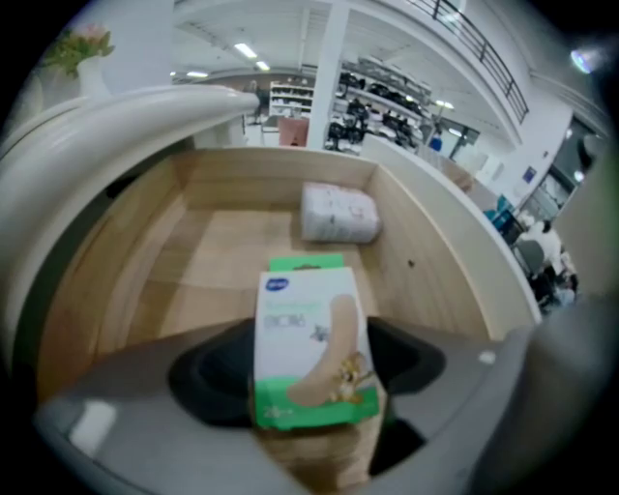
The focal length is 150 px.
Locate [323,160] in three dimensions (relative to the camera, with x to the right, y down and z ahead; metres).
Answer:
(0.015, -0.100, 0.149)

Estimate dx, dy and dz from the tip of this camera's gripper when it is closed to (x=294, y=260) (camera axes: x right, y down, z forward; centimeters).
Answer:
(-2.2, -4.3, 2.1)

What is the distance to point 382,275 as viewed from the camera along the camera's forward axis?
147 mm

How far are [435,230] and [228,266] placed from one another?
174mm

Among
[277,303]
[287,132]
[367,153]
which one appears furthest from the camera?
[287,132]

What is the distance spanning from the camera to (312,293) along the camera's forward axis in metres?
0.097

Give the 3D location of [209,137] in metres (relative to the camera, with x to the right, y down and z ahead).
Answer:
(-0.121, -0.134, 0.129)

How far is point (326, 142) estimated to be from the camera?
1987 mm

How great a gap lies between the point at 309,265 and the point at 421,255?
0.306 ft

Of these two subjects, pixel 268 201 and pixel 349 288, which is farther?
pixel 268 201

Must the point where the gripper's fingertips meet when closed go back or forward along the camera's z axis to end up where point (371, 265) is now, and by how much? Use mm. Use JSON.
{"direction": "forward", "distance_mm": 44}

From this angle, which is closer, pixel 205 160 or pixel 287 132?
pixel 205 160

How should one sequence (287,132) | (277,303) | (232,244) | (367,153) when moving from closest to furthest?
(277,303)
(232,244)
(367,153)
(287,132)

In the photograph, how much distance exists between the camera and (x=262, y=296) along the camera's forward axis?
9.6 centimetres

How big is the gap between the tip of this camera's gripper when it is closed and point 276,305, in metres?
0.038

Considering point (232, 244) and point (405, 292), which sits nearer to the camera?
point (405, 292)

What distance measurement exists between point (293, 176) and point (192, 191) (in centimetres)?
13.2

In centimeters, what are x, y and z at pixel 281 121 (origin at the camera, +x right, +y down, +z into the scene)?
(-43.6, -197.3, 180.6)

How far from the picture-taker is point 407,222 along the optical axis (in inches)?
4.47

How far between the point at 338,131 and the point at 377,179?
7.897 feet

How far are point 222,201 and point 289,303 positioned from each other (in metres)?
0.160

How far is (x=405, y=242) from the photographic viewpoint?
116 mm

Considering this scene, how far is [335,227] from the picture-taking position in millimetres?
140

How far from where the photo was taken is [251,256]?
0.138 meters

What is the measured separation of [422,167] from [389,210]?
0.052m

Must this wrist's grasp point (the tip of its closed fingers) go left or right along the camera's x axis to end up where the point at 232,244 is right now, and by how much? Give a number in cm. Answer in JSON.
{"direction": "left", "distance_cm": 9.0}

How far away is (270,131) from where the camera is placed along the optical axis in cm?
246.3
